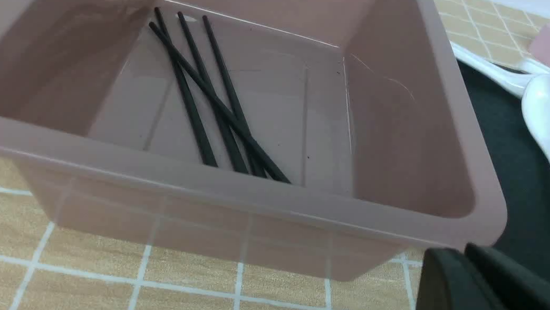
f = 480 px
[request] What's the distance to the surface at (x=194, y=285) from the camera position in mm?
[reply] About 231 millimeters
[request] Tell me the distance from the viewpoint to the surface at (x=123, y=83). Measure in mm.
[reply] About 319 millimeters
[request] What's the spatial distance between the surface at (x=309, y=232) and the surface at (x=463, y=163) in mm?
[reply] About 76 millimeters
